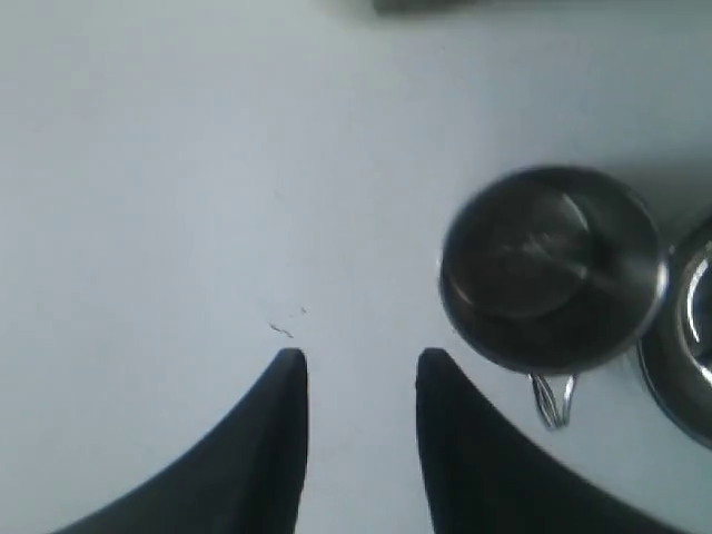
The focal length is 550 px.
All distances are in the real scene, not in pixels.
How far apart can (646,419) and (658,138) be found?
145mm

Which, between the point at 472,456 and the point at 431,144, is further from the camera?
the point at 431,144

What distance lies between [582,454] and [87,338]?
11.08 inches

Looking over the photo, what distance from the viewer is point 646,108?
11.16 inches

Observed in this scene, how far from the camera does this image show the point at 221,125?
1.014ft

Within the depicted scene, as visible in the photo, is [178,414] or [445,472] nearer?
[445,472]

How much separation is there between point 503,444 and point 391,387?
0.226 metres

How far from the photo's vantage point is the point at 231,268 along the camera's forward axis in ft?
1.015

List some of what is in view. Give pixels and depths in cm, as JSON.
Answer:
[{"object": "steel mug", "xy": [551, 268], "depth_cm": 28.8}]

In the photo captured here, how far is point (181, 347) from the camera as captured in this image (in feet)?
1.028

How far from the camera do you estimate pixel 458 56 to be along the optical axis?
0.294 m

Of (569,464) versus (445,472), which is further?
(569,464)

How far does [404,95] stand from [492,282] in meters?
0.111

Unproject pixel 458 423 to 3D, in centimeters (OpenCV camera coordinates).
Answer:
(1.6, 2.8, 8.5)

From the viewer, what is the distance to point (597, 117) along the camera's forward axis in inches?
11.26

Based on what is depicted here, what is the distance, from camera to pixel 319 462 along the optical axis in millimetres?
306

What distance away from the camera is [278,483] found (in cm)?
8.4

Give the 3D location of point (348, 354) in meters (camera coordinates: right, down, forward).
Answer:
(-0.003, 0.062, 0.303)
